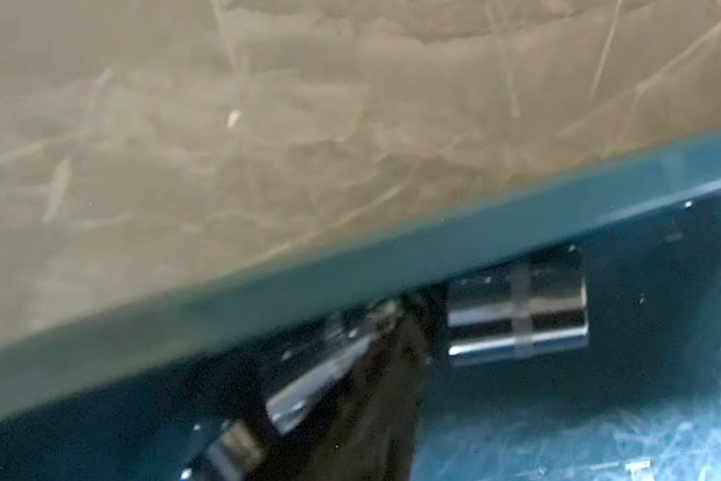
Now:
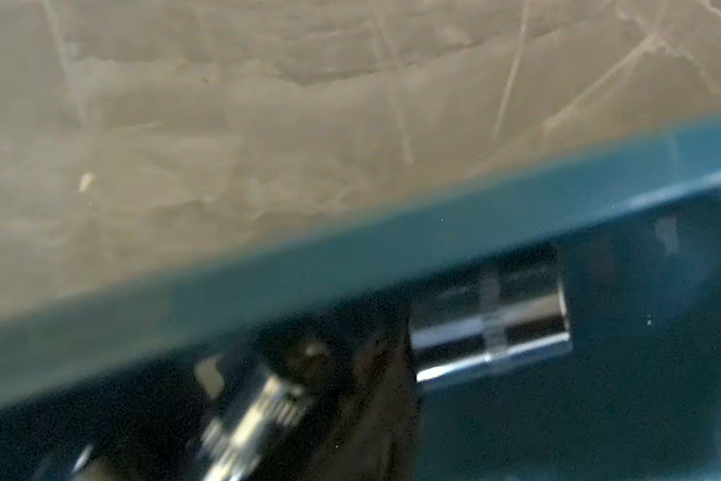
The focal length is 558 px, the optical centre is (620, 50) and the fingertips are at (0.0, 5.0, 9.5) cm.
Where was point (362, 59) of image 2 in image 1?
[476, 22]
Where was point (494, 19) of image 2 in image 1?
out of view
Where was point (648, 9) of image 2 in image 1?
out of view
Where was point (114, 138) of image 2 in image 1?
[259, 81]
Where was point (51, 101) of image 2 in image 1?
[204, 45]
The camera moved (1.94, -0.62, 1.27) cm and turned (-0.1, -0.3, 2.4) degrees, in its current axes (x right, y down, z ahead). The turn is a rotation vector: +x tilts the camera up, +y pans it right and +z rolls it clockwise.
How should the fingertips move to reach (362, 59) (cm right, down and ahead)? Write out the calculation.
In image 1: (476, 22)
Lens distortion: small
With the camera's turn undone = (476, 22) rotated by (0.1, 0.3, -2.4) degrees = (478, 27)
Disparity in x = 478 - 362 = 116 px
Pixels from centre = 478 - 620 = -142 px
Depth = (focal length · move right - pixels from centre · move ahead) / disparity = (558 · 1.94 - (-142) · 1.27) / 116 = (1082.52 - (-180.34)) / 116 = 1262.86 / 116 = 10.9 cm
Right of the camera = (x - centre x) · depth / focal length = (362 - 620) · 10.9 / 558 = -5.0 cm
Down from the camera = (y - centre y) · depth / focal length = (59 - 50) · 10.9 / 558 = 0.2 cm
From the fingertips = (right, down, depth) - fingertips = (-5.0, 0.2, 10.9) - (0.0, 5.0, 9.5) = (-5.0, -4.8, 1.4) cm
Is that point where the fingertips would close? no
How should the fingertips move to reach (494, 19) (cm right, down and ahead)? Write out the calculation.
In image 1: out of view, so can't triangulate
Depth ≈ 11.2 cm
Right of the camera = (x - centre x) · depth / focal length = (494 - 620) · 11.2 / 558 = -2.5 cm
Down from the camera = (y - centre y) · depth / focal length = (19 - 50) · 11.2 / 558 = -0.6 cm
From the fingertips = (right, down, depth) - fingertips = (-2.5, -0.6, 11.2) - (0.0, 5.0, 9.5) = (-2.5, -5.6, 1.7) cm
Is that point where the fingertips would close? no
